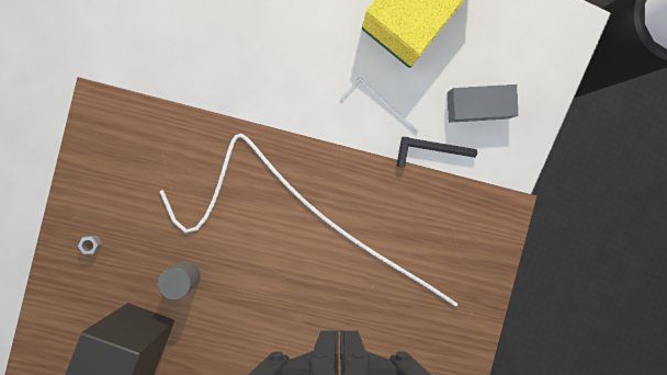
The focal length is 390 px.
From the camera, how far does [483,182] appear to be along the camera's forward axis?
1.290 ft

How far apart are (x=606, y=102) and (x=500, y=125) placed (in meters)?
1.120

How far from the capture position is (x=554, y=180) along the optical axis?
4.074ft

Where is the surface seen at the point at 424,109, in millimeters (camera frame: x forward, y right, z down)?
(391, 91, -78)

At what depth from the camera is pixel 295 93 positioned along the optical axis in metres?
0.387

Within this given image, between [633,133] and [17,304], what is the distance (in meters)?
1.564

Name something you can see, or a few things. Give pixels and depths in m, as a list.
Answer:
- hex key (430, 146): 0.383 m
- sponge (409, 21): 0.349 m
- cylinder (179, 280): 0.354 m
- nut (85, 245): 0.378 m
- block (119, 350): 0.308 m

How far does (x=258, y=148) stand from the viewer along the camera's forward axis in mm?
385

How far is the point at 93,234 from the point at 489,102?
0.404m

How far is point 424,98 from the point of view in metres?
0.391

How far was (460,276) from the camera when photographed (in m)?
0.394

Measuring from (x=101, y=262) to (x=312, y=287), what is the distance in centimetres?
20.8

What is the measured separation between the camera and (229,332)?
387 mm

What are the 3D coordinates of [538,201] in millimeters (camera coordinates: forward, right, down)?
(1241, 652, 44)

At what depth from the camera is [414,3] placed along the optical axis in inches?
13.74
